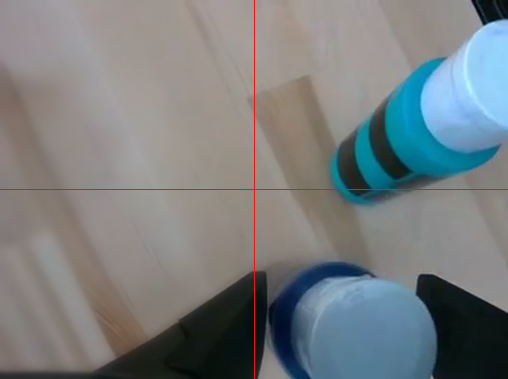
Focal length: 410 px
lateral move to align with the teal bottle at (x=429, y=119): Right by 2.2 centimetres
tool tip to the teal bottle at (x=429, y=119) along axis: 1.5 centimetres
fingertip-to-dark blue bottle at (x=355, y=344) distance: 2.7 centimetres
